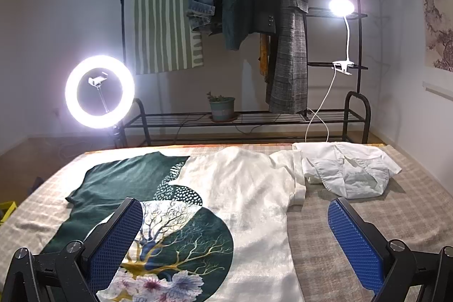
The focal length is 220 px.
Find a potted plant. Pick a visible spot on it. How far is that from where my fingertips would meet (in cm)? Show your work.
Where the fingertips would meet: at (236, 196), depth ≈ 12.9 cm
Potted plant: at (222, 107), depth ≈ 116.7 cm
Forward = object depth − fingertip depth = 116.7 − 12.9 = 103.8 cm
Right of the fingertips ≈ -6.8 cm
Down from the fingertips ≈ -18.6 cm
Distance = √(forward² + right² + down²) = √(103.8² + (-6.8)² + (-18.6)²) = 105.7 cm
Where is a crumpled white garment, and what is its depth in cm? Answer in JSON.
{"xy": [351, 173], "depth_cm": 45.0}
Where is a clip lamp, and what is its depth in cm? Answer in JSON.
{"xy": [341, 6], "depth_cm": 73.5}
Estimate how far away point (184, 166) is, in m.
0.571
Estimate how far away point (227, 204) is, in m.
0.418
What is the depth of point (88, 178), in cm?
52.1
